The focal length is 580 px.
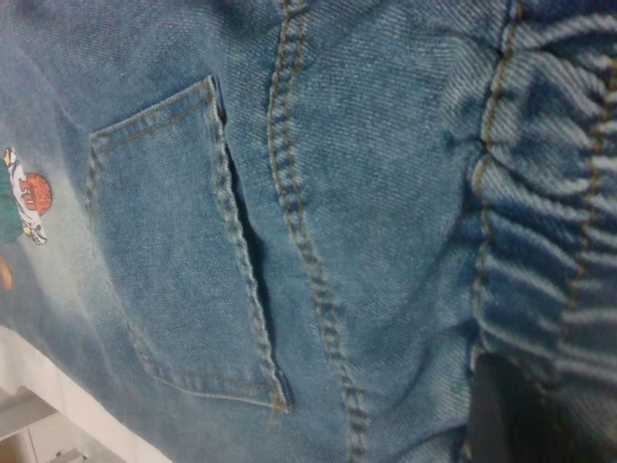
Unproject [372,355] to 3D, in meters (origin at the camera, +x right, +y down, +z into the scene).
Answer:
(0.019, 0.032, 0.158)

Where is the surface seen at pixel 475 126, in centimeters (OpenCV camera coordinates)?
(3.5, -2.2, 12.0)

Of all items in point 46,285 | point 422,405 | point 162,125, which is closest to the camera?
point 422,405

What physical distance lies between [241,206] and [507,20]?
0.329ft

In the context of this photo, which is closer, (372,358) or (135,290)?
(372,358)

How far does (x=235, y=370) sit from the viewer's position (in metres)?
0.216

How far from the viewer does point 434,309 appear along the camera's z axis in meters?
0.143

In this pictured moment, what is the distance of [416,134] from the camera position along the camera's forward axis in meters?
0.129

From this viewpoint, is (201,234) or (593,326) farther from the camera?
(201,234)

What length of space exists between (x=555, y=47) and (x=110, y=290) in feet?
0.762

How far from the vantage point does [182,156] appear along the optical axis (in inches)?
8.11

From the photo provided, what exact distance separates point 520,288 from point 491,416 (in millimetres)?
32

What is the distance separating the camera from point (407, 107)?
0.131m

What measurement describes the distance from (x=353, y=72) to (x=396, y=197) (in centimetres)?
3.1

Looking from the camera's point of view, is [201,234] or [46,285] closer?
[201,234]

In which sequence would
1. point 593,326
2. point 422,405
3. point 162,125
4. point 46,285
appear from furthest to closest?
point 46,285
point 162,125
point 422,405
point 593,326

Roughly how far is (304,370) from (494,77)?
0.108 meters

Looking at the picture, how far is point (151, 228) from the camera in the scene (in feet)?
0.754

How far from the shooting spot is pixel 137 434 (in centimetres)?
31.4

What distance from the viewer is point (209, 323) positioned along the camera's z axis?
217 mm

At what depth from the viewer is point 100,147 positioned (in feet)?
0.811

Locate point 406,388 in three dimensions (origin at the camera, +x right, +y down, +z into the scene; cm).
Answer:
(2.7, 4.0, 15.6)

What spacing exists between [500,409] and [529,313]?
0.100 feet
